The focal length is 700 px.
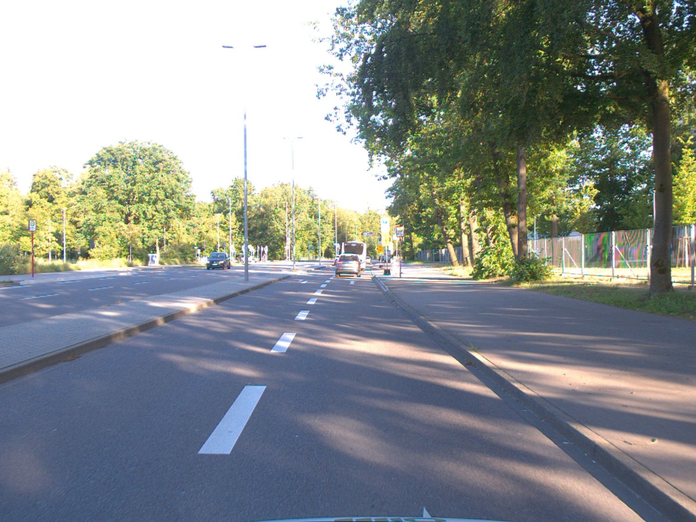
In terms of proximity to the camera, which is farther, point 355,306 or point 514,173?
point 514,173

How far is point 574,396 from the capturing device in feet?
23.5

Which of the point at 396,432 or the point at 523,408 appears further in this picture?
the point at 523,408

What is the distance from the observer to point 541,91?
17190 millimetres

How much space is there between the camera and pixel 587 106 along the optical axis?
1844cm

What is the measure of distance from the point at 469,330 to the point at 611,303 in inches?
236

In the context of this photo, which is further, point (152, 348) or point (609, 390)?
point (152, 348)

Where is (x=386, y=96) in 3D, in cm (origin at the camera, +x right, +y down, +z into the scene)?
(95, -382, 1714)

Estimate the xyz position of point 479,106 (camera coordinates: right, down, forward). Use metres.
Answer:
(4.18, -4.70, 22.35)

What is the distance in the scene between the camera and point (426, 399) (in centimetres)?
768

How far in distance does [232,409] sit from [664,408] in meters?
4.10

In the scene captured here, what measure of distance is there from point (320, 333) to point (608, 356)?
599 cm

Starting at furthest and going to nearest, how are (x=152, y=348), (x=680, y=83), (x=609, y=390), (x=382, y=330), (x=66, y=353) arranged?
(x=680, y=83)
(x=382, y=330)
(x=152, y=348)
(x=66, y=353)
(x=609, y=390)

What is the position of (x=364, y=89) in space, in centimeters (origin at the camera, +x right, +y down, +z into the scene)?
(38, -370, 1587)

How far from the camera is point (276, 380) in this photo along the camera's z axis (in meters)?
8.62

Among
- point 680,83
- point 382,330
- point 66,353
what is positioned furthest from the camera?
point 680,83

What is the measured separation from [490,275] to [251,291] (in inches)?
530

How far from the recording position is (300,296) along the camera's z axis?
2584 centimetres

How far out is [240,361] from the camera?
1007 centimetres

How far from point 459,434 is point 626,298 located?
13.1m

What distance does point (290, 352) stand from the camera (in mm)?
11153

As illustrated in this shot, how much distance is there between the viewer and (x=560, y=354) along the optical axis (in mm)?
9903

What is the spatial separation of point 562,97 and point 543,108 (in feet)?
2.65
